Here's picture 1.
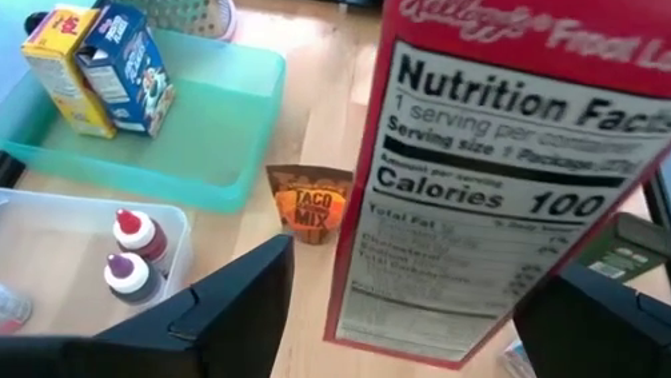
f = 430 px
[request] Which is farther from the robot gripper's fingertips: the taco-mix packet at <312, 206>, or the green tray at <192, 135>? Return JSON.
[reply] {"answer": "green tray"}
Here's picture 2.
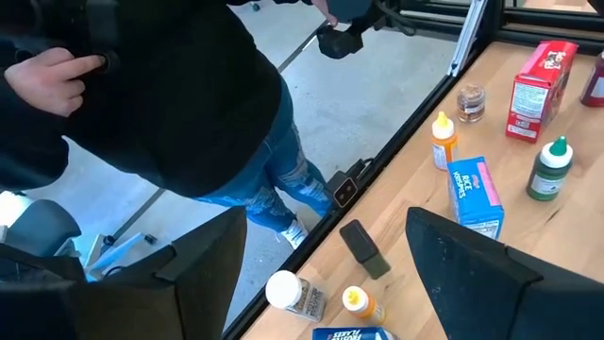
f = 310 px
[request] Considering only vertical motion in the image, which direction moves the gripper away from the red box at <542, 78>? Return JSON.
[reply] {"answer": "down"}
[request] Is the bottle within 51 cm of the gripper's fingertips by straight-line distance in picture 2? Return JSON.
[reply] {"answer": true}
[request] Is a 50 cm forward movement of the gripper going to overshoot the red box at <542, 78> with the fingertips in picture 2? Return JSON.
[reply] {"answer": true}
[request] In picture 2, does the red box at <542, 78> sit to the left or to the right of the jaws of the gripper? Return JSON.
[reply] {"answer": "right"}
